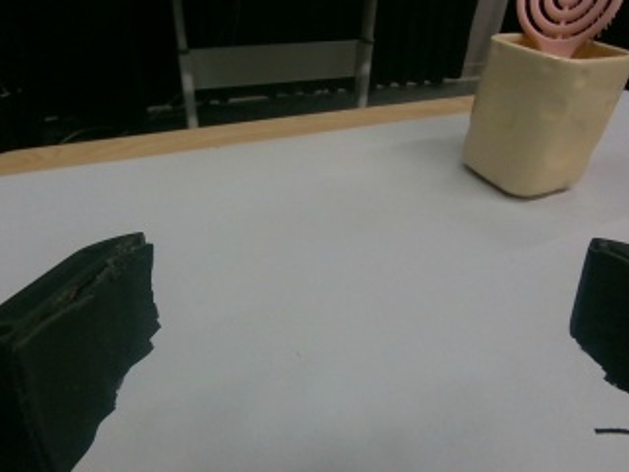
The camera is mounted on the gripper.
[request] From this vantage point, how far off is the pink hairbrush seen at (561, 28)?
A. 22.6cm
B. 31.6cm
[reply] B. 31.6cm
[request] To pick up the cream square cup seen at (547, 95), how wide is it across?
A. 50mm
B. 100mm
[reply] B. 100mm
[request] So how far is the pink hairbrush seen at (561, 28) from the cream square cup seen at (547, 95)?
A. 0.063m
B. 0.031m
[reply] A. 0.063m
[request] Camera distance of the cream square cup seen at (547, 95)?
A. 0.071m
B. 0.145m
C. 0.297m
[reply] C. 0.297m
